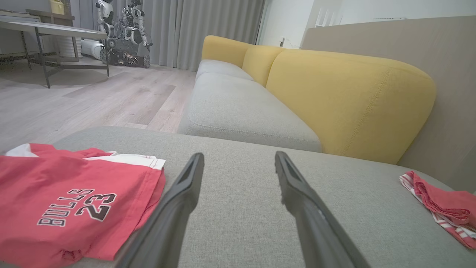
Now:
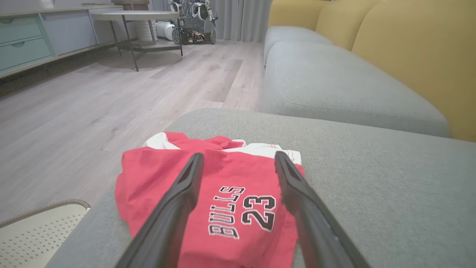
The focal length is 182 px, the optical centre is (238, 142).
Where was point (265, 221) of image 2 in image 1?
[97, 212]
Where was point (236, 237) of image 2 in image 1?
[62, 226]
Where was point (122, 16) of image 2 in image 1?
[35, 28]
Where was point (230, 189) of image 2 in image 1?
[79, 191]
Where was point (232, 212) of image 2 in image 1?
[70, 208]
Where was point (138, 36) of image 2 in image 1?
[57, 51]
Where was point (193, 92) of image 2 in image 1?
[114, 113]
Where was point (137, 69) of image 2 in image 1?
[48, 85]
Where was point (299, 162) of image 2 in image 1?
[159, 167]
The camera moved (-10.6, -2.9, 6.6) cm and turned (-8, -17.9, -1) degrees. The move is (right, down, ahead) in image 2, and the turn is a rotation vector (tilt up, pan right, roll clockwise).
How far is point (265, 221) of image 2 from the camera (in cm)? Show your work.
Same point in image 1: (97, 212)
Lens distortion: small
Without the rotation = (97, 212) rotated by (8, 17.9, 1) degrees = (175, 174)
Parallax in x = 175 − 265 = -90 px
Pixels from centre = 175 − 238 = -63 px
Depth = (focal length × move right − pixels from centre × move ahead) ÷ parallax = (182 × (-10.6) − (-63) × 6.6) ÷ (-90) = (-1929.2 − (-415.8)) ÷ (-90) = -1513.4 ÷ (-90) = 16.8 cm
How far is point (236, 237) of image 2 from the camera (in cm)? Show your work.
Same point in image 1: (62, 226)
Lens distortion: too large to triangulate
Depth ≈ 14.9 cm
